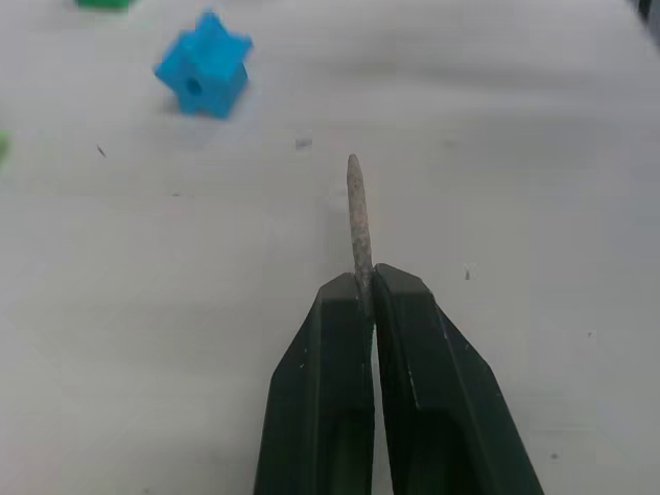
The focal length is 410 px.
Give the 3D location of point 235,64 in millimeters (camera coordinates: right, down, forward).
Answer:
(-46, -89, 198)

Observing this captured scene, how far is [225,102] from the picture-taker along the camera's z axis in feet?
0.665

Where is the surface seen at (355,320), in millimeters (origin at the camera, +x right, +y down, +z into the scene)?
(4, 13, 72)

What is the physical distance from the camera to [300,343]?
0.070m

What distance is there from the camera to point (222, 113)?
0.205 m

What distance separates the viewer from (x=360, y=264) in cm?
10.0

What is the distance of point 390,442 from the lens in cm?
7.0

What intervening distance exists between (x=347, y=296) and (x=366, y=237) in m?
0.032

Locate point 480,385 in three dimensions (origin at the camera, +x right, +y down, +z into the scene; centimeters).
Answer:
(2.3, 2.1, 6.2)

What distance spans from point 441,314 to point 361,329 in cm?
1.4

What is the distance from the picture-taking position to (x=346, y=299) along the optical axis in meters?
0.077

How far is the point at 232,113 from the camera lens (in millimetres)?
209

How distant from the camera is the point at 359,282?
0.092 metres

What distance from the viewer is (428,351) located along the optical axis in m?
0.066
